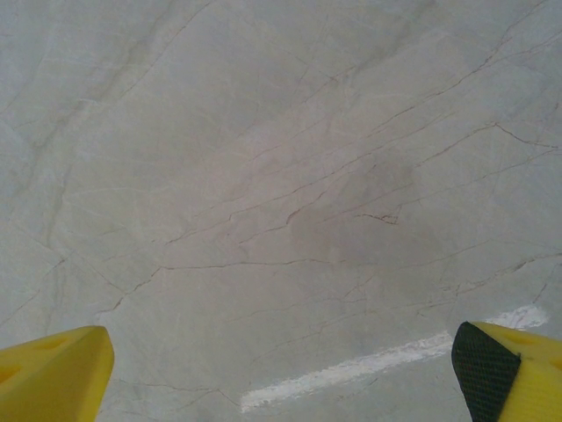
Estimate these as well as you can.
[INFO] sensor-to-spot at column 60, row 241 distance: 9.7 inches
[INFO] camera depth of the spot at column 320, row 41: 7.0 inches
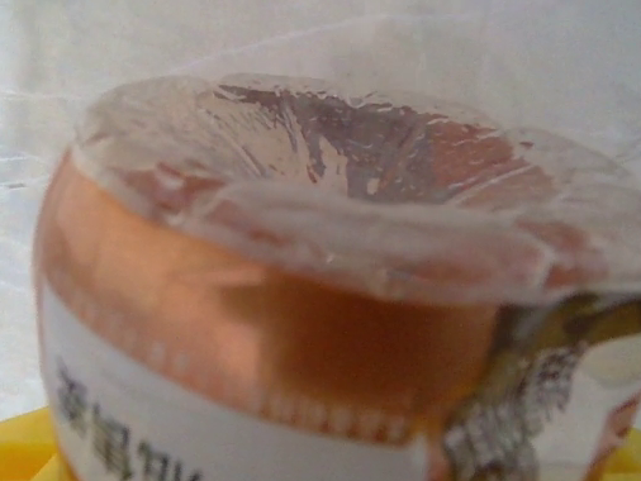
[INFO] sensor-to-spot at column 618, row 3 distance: 3.4 inches
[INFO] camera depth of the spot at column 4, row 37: 4.0 inches
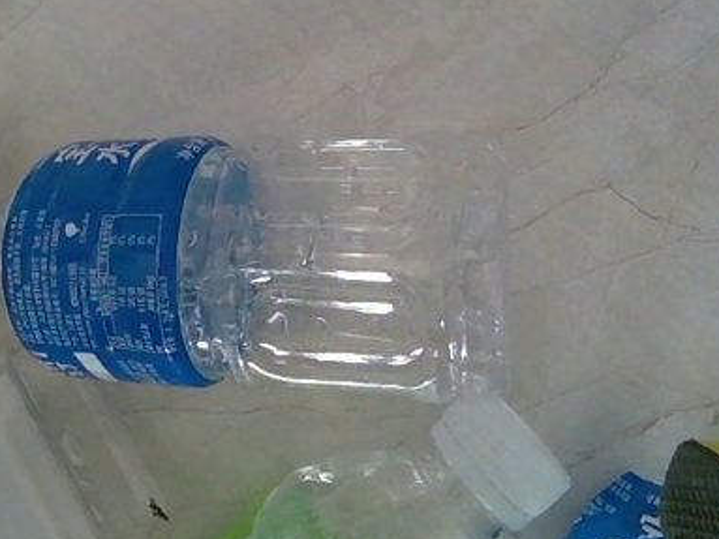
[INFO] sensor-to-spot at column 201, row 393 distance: 8.9 inches
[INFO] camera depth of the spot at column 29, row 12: 8.8 inches
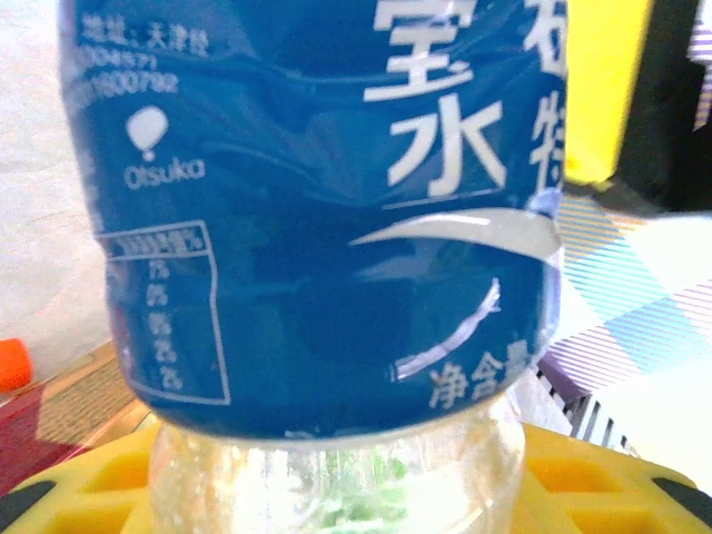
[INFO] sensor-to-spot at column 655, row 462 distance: 23.9 inches
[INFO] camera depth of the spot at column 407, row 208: 2.4 inches
